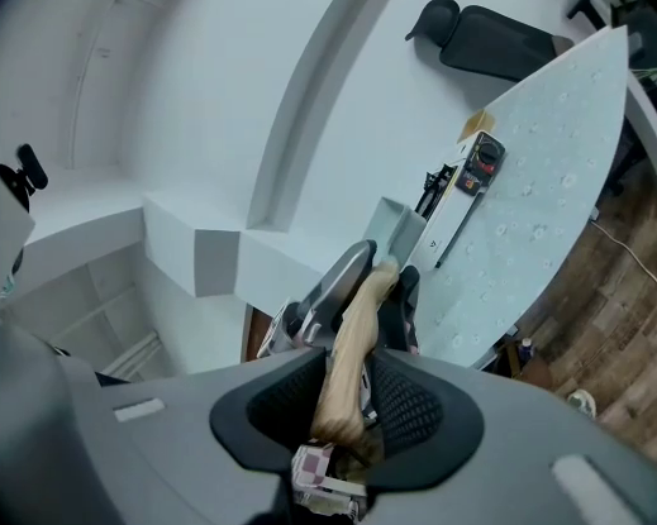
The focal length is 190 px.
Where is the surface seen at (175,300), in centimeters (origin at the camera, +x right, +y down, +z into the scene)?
(-134.5, 33.7, 144.2)

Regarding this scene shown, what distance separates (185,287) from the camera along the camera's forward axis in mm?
918

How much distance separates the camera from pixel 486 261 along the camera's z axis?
0.249 meters

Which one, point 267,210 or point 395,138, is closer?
point 395,138

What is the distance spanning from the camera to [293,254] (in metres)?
0.832

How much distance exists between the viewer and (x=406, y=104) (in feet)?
1.957

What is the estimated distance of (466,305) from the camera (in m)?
0.258

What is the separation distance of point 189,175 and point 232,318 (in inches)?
36.49

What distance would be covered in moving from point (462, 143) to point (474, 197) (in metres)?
0.151

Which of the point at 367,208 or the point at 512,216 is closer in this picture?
the point at 512,216

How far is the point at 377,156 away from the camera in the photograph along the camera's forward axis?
2.359 feet

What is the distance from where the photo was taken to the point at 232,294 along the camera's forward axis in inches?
40.68

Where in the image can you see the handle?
(356,329)

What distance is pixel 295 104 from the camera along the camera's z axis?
680 millimetres

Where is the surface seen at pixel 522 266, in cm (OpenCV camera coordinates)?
(24.3, 0.7, 17.2)

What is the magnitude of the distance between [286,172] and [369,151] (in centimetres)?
40.1

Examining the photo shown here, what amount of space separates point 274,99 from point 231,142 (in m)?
0.269

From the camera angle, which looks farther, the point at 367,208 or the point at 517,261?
the point at 367,208
